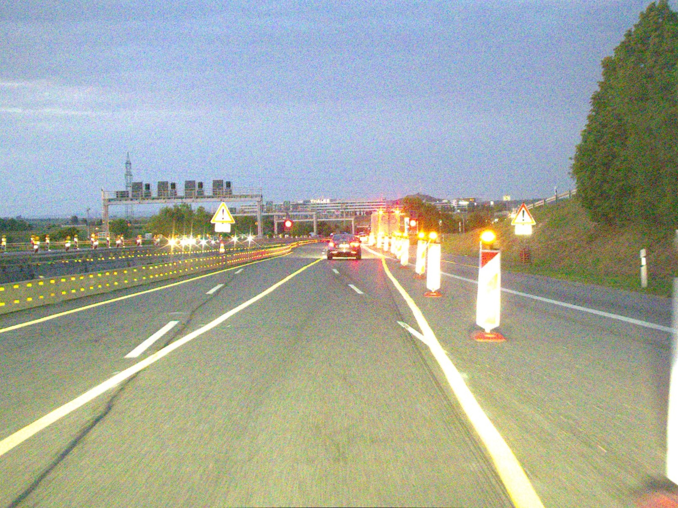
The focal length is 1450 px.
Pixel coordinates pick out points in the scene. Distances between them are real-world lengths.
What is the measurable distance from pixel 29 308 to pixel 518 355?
12.3 m

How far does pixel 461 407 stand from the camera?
12507mm

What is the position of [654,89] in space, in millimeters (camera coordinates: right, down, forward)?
(13352, -6932, 61519)

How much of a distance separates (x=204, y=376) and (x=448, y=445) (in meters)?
5.14

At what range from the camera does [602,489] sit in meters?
8.53

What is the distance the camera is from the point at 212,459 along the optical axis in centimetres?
954

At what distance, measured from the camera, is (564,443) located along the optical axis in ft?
34.5

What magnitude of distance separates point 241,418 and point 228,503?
137 inches

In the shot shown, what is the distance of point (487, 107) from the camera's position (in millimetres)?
20300

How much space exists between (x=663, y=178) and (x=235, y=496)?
164 ft

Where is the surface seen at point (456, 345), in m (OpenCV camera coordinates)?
(1.56, 1.21, 19.26)

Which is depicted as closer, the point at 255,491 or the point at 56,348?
the point at 255,491

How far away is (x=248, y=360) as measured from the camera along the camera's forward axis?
16.8 metres

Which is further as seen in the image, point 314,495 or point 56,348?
point 56,348

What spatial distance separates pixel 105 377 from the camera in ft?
48.6

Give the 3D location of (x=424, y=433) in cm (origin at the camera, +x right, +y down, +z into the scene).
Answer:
(64, 134, 1092)

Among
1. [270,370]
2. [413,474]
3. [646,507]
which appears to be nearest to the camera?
[646,507]

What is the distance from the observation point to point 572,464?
9.48 m

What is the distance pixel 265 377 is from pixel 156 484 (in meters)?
6.41

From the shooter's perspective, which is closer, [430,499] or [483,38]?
[430,499]

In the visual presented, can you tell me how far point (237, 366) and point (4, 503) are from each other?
815cm

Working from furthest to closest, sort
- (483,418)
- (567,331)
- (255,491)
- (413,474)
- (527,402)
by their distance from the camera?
(567,331), (527,402), (483,418), (413,474), (255,491)

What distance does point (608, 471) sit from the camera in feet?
30.2
